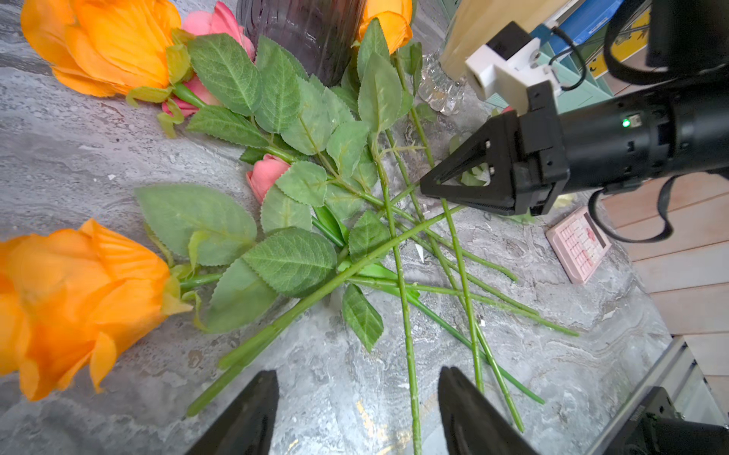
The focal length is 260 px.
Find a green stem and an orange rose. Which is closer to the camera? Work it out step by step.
Green stem: pixel (373, 141), depth ≈ 21.4 cm
Orange rose: pixel (89, 289), depth ≈ 9.6 cm
Comparison: 9.6 < 21.4
Closer: orange rose
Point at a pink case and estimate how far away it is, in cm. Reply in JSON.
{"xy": [581, 243], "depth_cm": 38.0}
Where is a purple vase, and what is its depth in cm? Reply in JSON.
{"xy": [312, 27], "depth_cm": 19.4}
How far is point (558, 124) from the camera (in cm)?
15.9
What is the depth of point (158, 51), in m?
0.140
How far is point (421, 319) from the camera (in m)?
0.221
